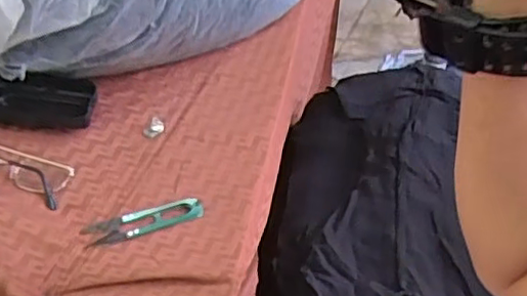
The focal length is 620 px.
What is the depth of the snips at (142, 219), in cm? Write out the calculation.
Opposite edges: (89, 239), (203, 204)
Physical size ≈ 10.3 cm
Size in the image = √((203 - 89)² + (239 - 204)²) = 119 px
Depth = focal length × physical size / size in the image = 620 × 10.3 / 119 = 53.7 cm
